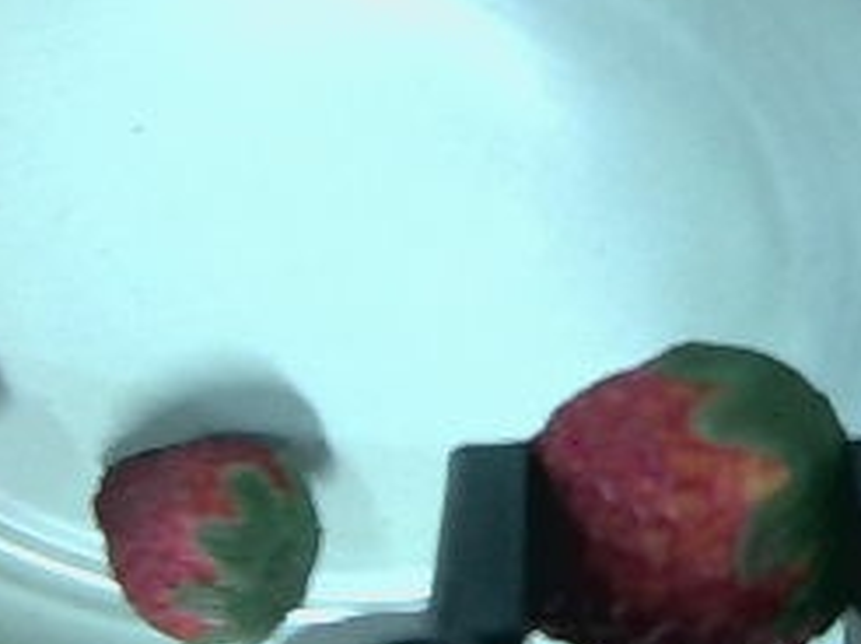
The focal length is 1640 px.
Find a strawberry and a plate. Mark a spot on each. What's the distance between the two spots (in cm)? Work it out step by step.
Strawberry: pixel (694, 470), depth ≈ 13.6 cm
Plate: pixel (320, 103), depth ≈ 20.7 cm
Difference in the image plane ≈ 5.3 cm
Depth difference = 20.7 - 13.6 = 7.1 cm
Straight-line distance = √(difference in the image plane² + depth difference²) = √(5.3² + 7.1²) = 8.9 cm
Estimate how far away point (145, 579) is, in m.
0.238
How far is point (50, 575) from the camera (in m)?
0.268
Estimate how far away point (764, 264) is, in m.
0.229
